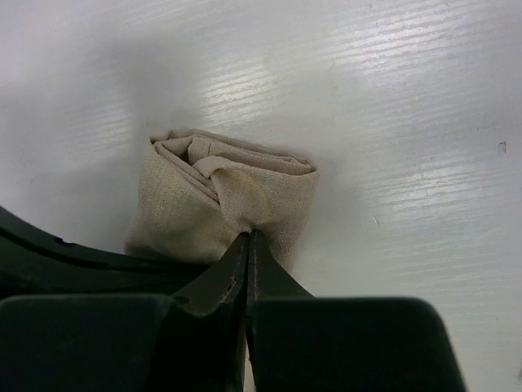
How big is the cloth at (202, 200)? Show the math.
Real size ~ 8.1 cm
Edge pixels: (138, 187), (305, 222)
Size in the image = sqrt((305 - 138)**2 + (222 - 187)**2) = 171 px
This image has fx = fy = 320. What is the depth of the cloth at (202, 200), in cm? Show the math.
Distance from the camera = focal length * real size / size in the image = 320 * 8.1 / 171 = 15.2 cm
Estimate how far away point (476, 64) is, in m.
0.133
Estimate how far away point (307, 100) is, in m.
0.149
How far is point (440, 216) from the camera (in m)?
0.154
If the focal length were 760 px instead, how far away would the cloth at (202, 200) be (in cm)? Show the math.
Distance from the camera = focal length * real size / size in the image = 760 * 8.1 / 171 = 36.0 cm
